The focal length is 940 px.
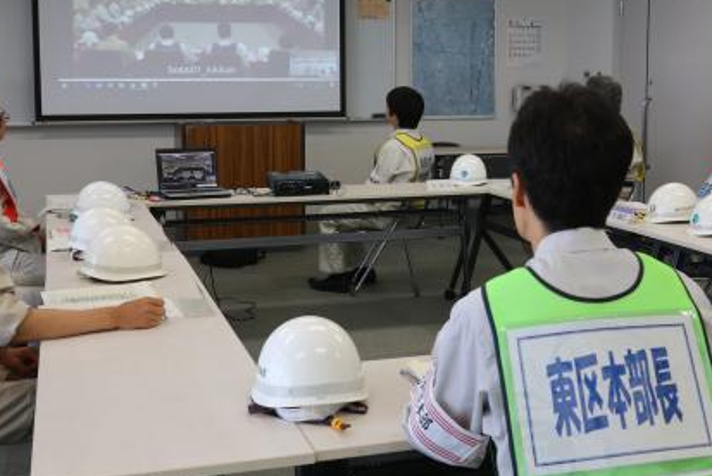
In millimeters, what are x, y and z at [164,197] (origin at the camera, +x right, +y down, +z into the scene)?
(-1009, -218, 5017)

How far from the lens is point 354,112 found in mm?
8011

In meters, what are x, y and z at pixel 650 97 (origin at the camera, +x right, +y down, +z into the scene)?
(2.44, -1.16, 7.60)

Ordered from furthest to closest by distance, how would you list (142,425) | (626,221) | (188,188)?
(188,188) > (626,221) > (142,425)

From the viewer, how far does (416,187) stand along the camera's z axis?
5489 mm

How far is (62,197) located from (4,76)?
2.80 meters

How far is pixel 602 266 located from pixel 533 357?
7.7 inches

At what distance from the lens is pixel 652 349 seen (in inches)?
55.1

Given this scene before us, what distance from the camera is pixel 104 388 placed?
6.77ft

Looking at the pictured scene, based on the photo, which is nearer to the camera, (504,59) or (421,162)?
(421,162)

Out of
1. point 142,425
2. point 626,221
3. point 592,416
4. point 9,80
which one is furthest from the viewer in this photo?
point 9,80

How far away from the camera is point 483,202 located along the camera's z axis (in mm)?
5546

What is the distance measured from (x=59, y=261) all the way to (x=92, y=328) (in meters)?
0.99

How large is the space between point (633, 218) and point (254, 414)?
2838 mm

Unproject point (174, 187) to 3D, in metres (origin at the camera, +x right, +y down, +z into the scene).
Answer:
(-0.97, -0.28, 5.11)

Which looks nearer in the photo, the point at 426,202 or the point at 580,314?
the point at 580,314

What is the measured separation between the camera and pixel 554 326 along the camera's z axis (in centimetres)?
137

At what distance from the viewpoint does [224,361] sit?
7.38 ft

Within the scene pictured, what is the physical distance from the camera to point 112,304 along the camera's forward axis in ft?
8.85

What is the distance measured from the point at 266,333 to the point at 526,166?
146 inches

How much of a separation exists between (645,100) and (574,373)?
6.78 metres

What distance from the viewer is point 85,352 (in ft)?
7.63
